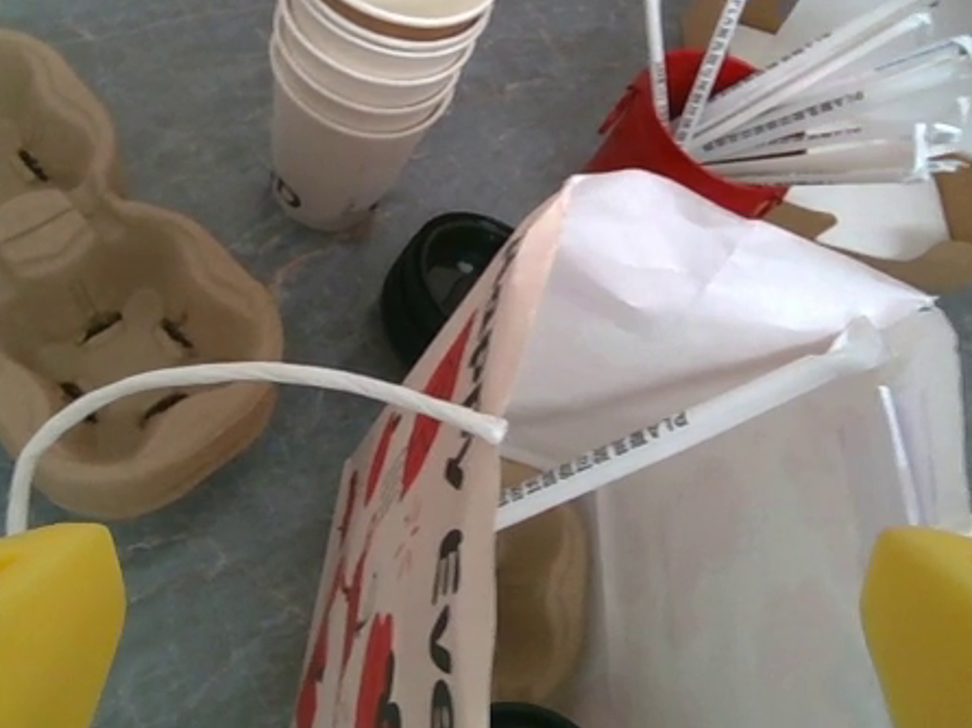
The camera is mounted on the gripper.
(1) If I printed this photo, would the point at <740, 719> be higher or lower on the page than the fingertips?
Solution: lower
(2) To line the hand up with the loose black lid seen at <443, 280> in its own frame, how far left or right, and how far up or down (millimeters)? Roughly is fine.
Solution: 24 mm to the left, 132 mm down
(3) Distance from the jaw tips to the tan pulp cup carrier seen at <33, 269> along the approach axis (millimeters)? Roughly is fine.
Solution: 220 mm
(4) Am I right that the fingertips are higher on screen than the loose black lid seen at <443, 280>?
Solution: no
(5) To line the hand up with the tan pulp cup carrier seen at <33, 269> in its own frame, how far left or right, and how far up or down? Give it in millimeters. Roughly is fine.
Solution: 176 mm to the left, 78 mm down
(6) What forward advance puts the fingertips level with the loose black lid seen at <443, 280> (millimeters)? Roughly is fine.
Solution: 316 mm
